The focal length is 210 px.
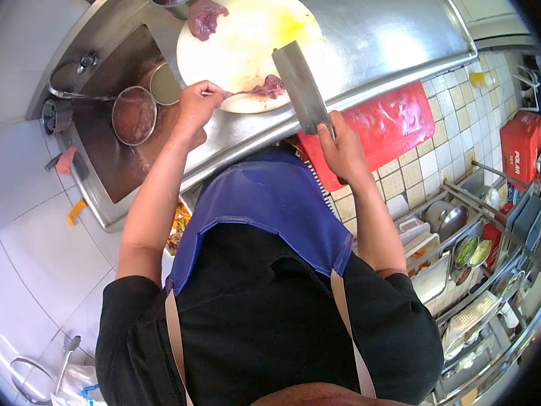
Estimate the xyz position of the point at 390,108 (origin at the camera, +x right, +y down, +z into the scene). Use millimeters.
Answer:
(528, -391, 723)

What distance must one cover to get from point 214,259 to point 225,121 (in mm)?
457

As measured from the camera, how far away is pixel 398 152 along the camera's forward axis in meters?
0.800

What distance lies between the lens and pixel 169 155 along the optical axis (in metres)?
0.335

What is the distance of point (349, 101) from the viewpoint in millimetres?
471

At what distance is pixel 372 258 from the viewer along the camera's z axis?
1.254 feet

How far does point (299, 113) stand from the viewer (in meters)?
0.411

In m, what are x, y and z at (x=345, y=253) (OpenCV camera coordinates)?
(0.086, 0.058, 0.224)

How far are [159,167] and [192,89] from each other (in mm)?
165

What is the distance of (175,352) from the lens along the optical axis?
0.136 meters

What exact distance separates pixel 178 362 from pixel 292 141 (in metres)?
0.863

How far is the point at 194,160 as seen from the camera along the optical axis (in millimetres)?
564

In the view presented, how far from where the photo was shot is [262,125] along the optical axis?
0.553m

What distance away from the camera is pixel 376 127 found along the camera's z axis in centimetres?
76.2

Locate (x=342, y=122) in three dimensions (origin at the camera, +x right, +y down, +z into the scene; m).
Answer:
(0.133, -0.144, 0.345)
